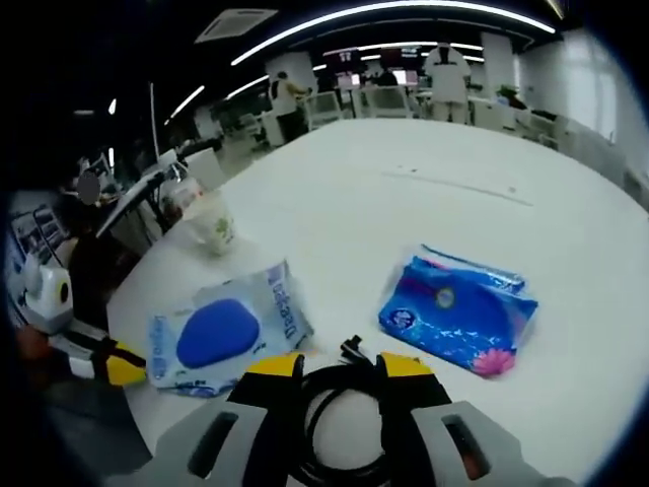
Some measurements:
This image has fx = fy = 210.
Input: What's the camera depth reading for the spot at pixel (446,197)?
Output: 30 cm
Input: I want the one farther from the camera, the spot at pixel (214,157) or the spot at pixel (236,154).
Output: the spot at pixel (236,154)
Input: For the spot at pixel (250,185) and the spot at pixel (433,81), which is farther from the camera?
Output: the spot at pixel (433,81)
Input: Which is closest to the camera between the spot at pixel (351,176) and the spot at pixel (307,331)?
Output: the spot at pixel (307,331)
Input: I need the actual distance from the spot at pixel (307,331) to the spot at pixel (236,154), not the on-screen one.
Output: 428 cm
